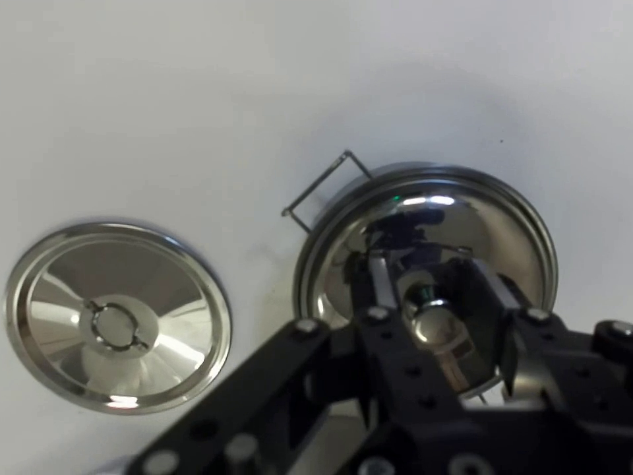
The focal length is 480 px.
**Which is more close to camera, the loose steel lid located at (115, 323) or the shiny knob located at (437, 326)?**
the shiny knob

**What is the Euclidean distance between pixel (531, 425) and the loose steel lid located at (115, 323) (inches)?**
7.6 in

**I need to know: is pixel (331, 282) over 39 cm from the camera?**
nope

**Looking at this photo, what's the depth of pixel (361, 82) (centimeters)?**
19.4 cm

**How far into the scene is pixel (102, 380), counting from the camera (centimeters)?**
23.9 cm

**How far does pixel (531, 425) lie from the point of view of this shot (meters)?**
0.090 m

